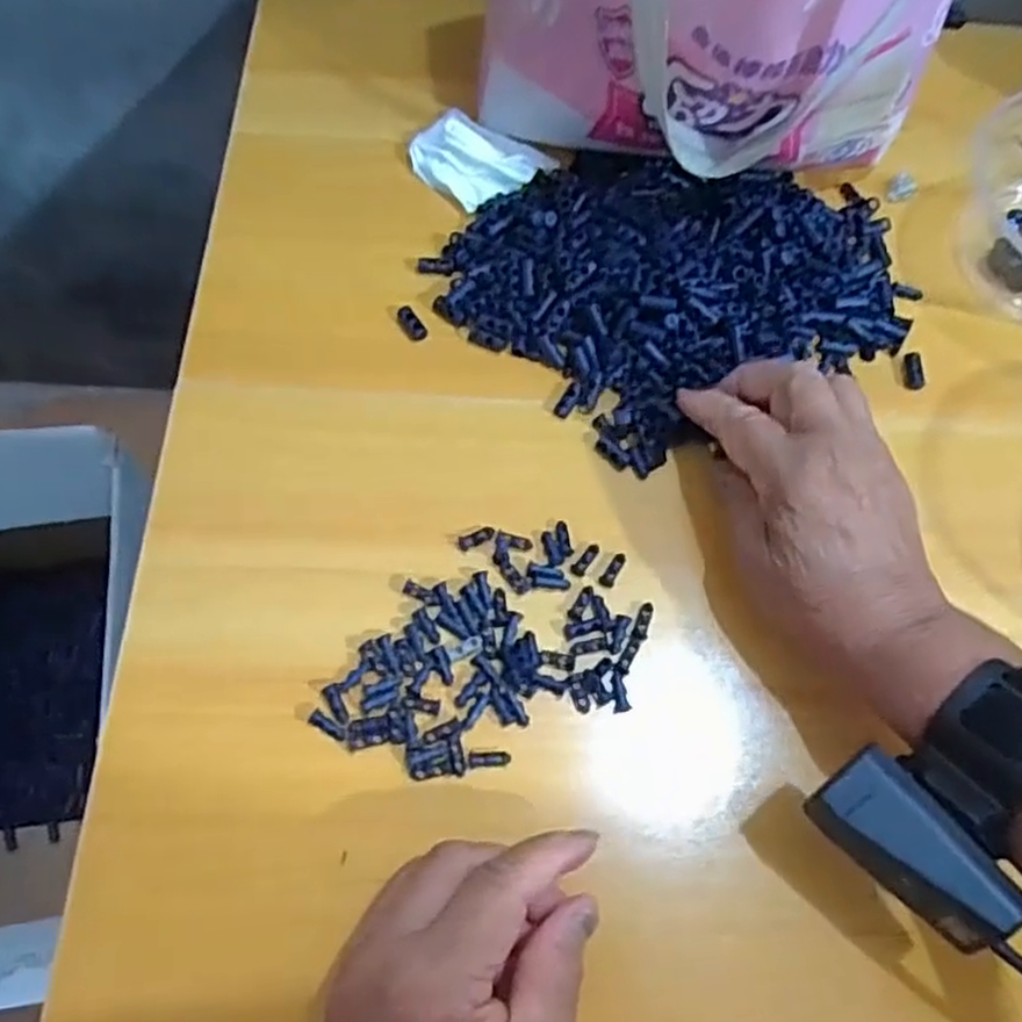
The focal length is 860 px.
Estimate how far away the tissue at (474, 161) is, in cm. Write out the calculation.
Edges: (408, 145), (559, 166)
Real span: about 8.3 cm
Span in pixels = sqrt((559 - 408)^2 + (166 - 145)^2) = 152 px
Depth = focal length * real span / span in pixels = 860 * 8.3 / 152 = 47.0 cm
